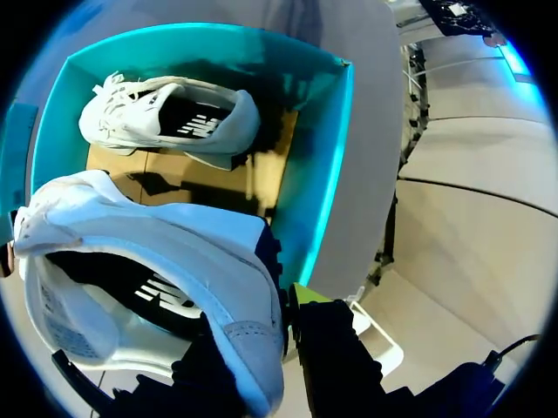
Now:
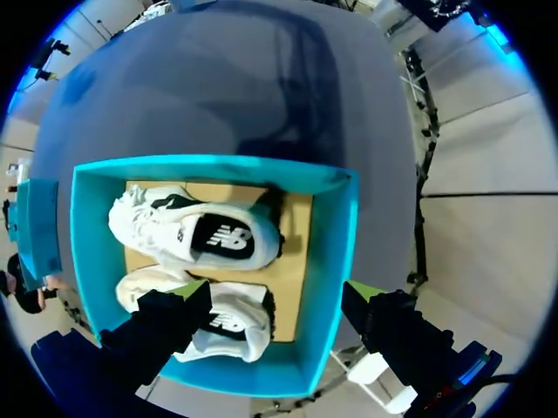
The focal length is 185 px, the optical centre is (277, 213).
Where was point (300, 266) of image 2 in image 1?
[274, 181]
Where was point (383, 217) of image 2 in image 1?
[367, 155]
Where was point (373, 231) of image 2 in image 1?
[356, 165]
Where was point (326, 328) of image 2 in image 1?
[307, 234]
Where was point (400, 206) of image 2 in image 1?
[385, 151]
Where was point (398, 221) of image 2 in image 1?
[381, 165]
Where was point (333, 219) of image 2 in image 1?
[323, 111]
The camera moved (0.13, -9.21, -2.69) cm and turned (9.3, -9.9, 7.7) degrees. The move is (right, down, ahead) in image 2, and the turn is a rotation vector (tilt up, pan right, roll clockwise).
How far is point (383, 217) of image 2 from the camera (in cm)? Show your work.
In image 1: (367, 155)
Lens distortion: too large to triangulate
Estimated depth: about 30.9 cm
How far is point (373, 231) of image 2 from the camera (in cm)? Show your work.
In image 1: (356, 165)
Lens distortion: too large to triangulate
Estimated depth: about 30.9 cm
